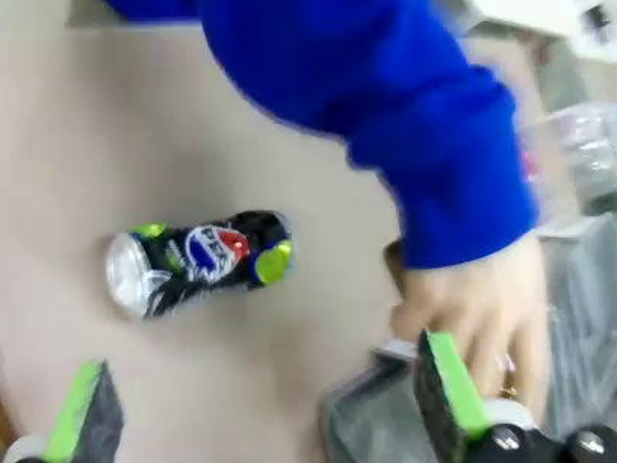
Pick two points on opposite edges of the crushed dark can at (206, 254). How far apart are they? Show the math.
Real size ≈ 13.3 cm
Edge pixels: (107, 283), (289, 231)
Apparent size = √((289 - 107)² + (283 - 231)²) = 189 px
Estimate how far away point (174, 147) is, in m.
0.424
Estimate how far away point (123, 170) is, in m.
0.394
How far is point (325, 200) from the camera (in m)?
0.504
